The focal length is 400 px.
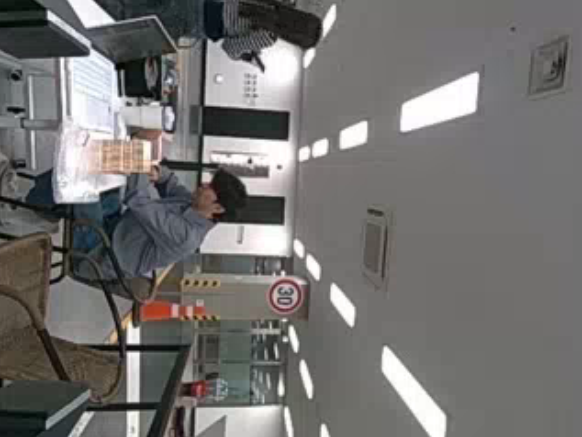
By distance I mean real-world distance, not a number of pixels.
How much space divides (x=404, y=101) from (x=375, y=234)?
4.912 feet

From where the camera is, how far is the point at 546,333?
6.653 feet

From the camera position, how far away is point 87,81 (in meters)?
1.173

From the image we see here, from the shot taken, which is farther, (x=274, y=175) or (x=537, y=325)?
(x=274, y=175)

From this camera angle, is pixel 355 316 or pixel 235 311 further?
pixel 235 311

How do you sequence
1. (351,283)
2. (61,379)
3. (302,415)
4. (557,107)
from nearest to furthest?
(61,379)
(557,107)
(351,283)
(302,415)

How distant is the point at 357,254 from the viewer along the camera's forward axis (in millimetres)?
5184

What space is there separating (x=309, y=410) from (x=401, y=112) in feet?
19.128

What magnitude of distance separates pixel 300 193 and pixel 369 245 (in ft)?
13.194

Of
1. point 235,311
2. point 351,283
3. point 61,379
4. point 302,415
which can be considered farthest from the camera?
point 302,415

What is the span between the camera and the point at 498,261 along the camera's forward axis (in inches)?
95.11

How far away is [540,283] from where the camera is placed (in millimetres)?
2069

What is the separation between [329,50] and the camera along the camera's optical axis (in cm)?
683.7

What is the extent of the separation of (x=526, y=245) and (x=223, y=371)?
342.56 inches

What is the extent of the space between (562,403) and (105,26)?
2.456 metres

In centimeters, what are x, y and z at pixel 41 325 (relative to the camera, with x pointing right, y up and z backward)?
(-74.7, -32.2, -118.5)

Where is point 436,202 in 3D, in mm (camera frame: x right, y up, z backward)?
(1154, 124, -3169)

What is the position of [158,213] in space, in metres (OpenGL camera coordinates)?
(-0.587, 0.020, -1.770)

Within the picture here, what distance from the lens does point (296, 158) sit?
840.8 centimetres

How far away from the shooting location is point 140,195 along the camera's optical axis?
1736 millimetres

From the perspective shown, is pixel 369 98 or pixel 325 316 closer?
pixel 369 98

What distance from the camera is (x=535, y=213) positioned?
6.930ft

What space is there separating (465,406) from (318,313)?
447.0cm
